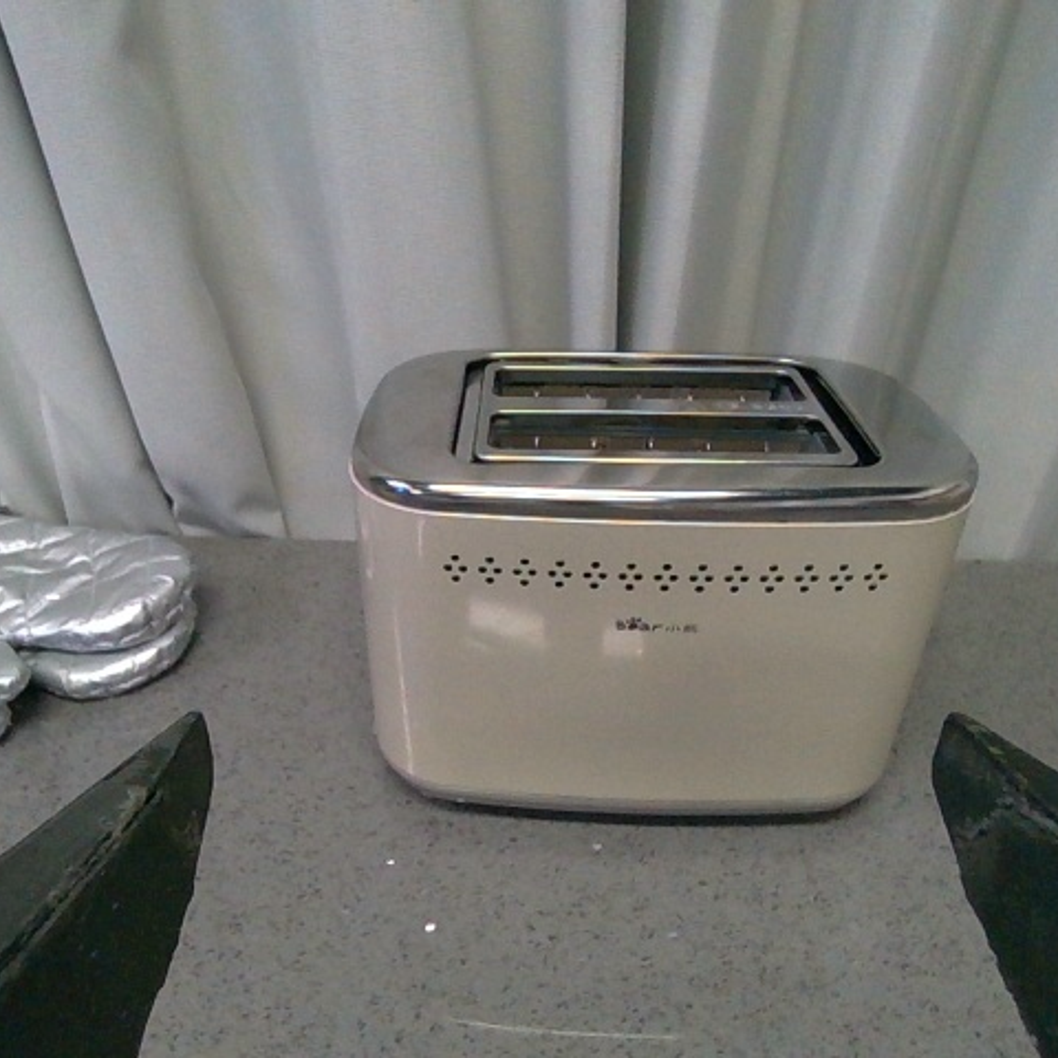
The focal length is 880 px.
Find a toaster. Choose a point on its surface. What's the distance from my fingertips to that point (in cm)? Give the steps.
Where the fingertips would meet: pixel (552, 736), depth: about 10.0 cm
Toaster: pixel (655, 571), depth: about 33.6 cm
Ahead = object depth - fingertip depth = 33.6 - 10.0 = 23.6 cm
Right of the fingertips: about 5.8 cm
Down from the fingertips: about -1.0 cm
Total distance = sqrt(ahead^2 + right^2 + down^2) = sqrt(23.6^2 + 5.8^2 + (-1.0)^2) = 24.3 cm
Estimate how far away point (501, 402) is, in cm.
38.6
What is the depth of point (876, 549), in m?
0.334
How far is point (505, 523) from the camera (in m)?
0.327
